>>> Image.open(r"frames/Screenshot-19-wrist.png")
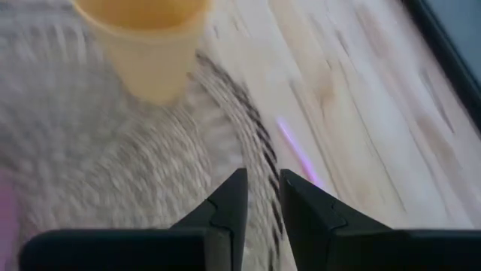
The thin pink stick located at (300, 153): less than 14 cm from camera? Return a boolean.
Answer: False
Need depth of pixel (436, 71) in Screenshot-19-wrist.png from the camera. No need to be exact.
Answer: 34 cm
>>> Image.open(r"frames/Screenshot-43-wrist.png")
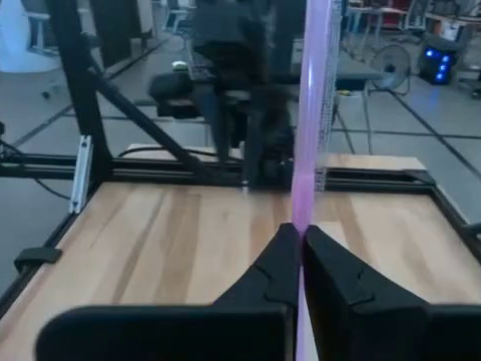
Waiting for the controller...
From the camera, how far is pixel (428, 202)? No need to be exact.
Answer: 69 cm
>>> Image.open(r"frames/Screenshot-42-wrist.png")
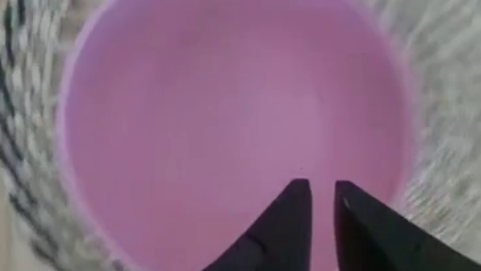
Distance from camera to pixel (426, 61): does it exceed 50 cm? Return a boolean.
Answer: False
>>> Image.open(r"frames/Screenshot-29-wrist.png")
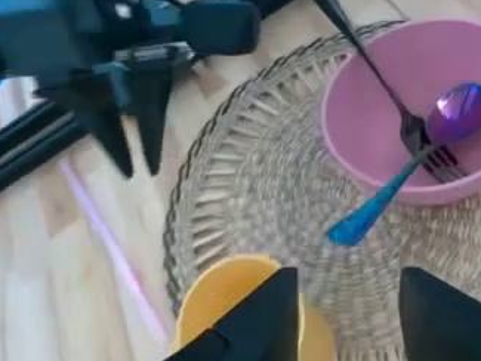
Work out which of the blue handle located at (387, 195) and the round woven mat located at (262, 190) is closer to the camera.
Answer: The blue handle
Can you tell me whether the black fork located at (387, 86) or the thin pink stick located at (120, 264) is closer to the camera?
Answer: The black fork
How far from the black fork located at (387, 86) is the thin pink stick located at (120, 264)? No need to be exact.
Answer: 30 cm
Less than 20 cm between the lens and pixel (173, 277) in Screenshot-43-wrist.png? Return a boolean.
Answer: False
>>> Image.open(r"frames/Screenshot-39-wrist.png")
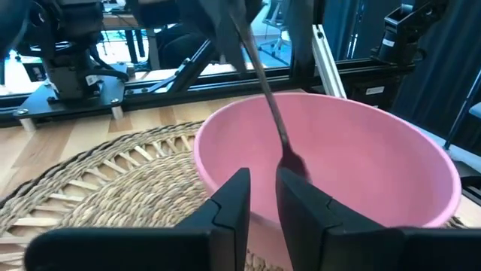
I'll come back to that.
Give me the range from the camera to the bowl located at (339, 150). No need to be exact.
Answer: 20 cm
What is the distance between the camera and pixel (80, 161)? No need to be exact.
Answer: 26 cm
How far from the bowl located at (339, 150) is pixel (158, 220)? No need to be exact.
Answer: 16 cm
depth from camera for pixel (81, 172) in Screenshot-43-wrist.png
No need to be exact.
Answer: 66 cm
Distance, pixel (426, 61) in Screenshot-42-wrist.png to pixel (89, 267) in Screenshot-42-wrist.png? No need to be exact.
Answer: 23 cm
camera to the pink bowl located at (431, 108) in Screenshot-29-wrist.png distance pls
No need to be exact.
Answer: 39 cm
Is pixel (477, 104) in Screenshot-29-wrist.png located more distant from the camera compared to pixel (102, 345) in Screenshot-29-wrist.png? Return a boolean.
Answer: False
